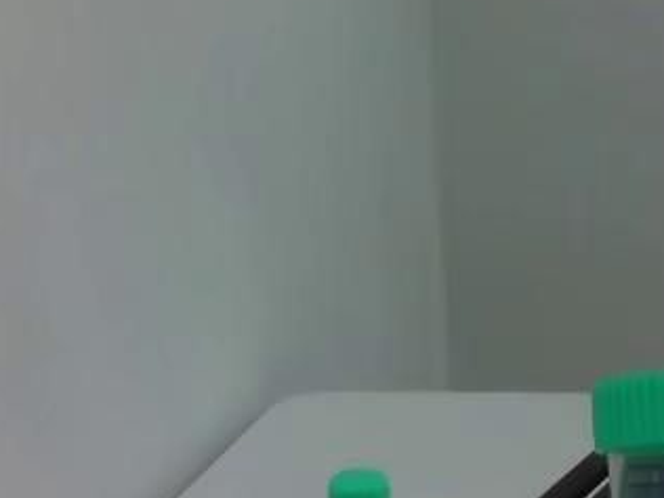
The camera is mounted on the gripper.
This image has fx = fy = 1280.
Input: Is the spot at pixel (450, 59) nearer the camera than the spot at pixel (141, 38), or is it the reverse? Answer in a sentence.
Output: Comparing how far the spot at pixel (450, 59) and the spot at pixel (141, 38) are from the camera, the nearer is the spot at pixel (141, 38).
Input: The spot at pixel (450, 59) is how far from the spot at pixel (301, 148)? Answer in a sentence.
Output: The spot at pixel (301, 148) and the spot at pixel (450, 59) are 260 mm apart.
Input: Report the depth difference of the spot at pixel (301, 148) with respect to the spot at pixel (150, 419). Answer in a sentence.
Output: From the viewpoint, the spot at pixel (301, 148) is farther than the spot at pixel (150, 419) by approximately 168 mm.
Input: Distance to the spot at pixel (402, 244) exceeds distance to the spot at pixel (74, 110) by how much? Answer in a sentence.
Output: The depth offset of the spot at pixel (402, 244) relative to the spot at pixel (74, 110) is 393 mm.
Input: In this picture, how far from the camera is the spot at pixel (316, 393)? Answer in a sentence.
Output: The z-distance from the camera to the spot at pixel (316, 393) is 774 mm.
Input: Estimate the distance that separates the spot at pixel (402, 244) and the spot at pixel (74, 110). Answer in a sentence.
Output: Going straight from the spot at pixel (402, 244) to the spot at pixel (74, 110) covers 433 mm.
